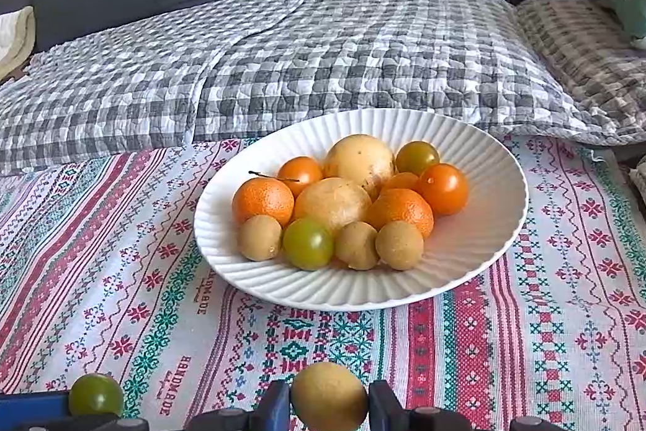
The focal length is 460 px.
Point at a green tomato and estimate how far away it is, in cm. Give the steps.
Pixel: (308, 245)
Edge pixels: (288, 225), (326, 264)
Size in the image = sqrt((326 - 288)**2 + (264 - 225)**2) = 54 px
True size ~ 3.0 cm
Depth = focal length * true size / size in the image = 460 * 3.0 / 54 = 25.6 cm
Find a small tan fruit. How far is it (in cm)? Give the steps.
Pixel: (398, 240)
Edge pixels: (387, 223), (412, 267)
Size in the image = sqrt((412 - 387)**2 + (267 - 223)**2) = 51 px
True size ~ 2.7 cm
Depth = focal length * true size / size in the image = 460 * 2.7 / 51 = 24.4 cm
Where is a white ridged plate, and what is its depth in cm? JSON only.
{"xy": [471, 240], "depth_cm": 24.9}
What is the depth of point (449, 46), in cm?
40.9
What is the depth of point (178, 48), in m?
0.491
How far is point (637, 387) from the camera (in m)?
0.195
